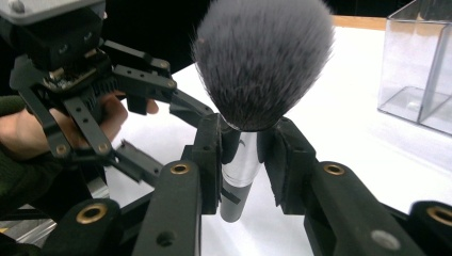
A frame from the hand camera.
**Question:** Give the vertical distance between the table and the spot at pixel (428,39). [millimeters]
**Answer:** 88 mm

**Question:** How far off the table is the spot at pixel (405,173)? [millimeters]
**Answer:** 0 mm

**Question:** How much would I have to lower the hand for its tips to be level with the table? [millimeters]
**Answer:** 117 mm

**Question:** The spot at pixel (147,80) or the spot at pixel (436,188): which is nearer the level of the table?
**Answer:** the spot at pixel (436,188)

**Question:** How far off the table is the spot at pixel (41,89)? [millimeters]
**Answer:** 153 mm

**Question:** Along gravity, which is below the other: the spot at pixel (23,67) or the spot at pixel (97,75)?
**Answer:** the spot at pixel (97,75)

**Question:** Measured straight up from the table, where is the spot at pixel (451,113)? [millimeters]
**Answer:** 26 mm

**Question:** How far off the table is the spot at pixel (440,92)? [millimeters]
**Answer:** 44 mm

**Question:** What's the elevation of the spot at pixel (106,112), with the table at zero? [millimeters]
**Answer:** 108 mm

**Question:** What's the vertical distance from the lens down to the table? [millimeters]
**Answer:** 192 mm

